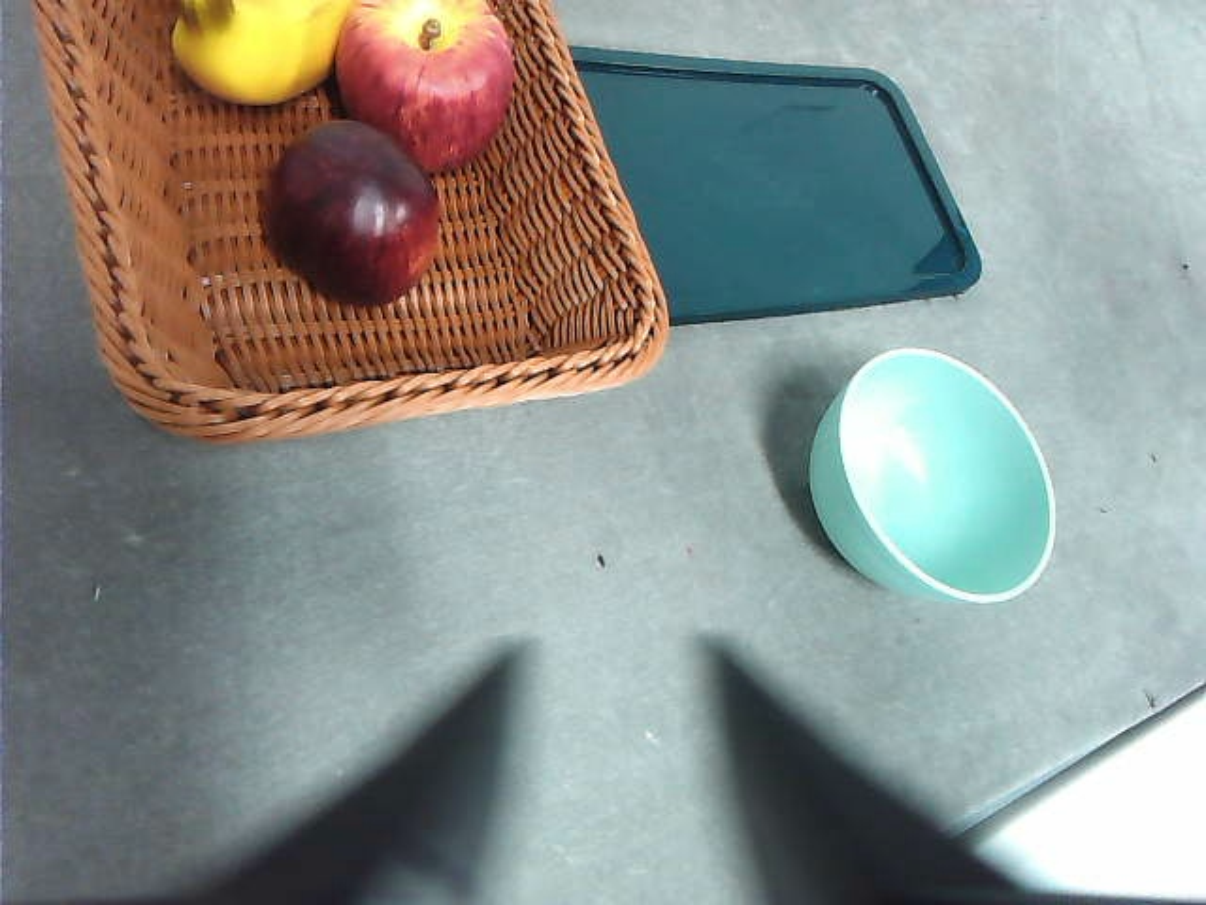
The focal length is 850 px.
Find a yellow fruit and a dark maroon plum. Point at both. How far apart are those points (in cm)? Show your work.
Yellow fruit: pixel (255, 46), depth: about 30.3 cm
Dark maroon plum: pixel (353, 210), depth: about 29.8 cm
Difference in the image plane: about 6.9 cm
Depth difference = 30.3 - 29.8 = 0.5 cm
Straight-line distance = sqrt(difference in the image plane^2 + depth difference^2) = sqrt(6.9^2 + 0.5^2) = 6.9 cm
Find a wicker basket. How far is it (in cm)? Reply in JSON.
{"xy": [568, 361], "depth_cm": 31.3}
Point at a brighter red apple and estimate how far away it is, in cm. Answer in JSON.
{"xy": [428, 78], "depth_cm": 32.3}
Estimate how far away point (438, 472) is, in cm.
34.4
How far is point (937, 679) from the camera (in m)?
0.408
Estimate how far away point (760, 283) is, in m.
0.452
